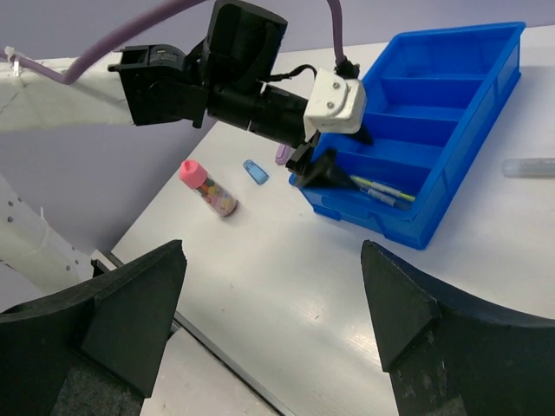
Input: How far does point column 468, row 162 lie from the point of view of this shot (inches)?
Output: about 17.6 inches
Input: How far does point column 64, row 365 lie from the point of view of this shot (inches)?
Output: about 2.8 inches
Input: How far does point column 126, row 378 lie from the point of view of this shot (inches)?
Output: about 3.8 inches
Input: How far does point column 199, row 402 lie from the point of view of this shot (inches)?
Output: about 17.5 inches
Input: How far does point column 400, row 387 lie from the point of view of this shot (inches)?
Output: about 3.9 inches
Input: How far does point column 372, row 157 lie from the point of view of this shot (inches)?
Output: about 18.5 inches
